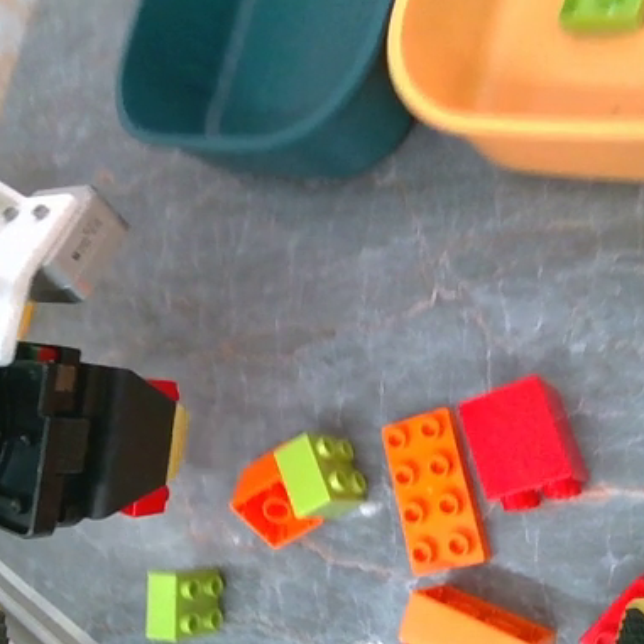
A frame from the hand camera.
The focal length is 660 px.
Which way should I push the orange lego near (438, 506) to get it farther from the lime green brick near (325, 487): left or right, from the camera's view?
right
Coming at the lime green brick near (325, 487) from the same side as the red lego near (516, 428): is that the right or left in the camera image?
right
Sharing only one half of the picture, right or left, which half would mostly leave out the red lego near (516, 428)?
left
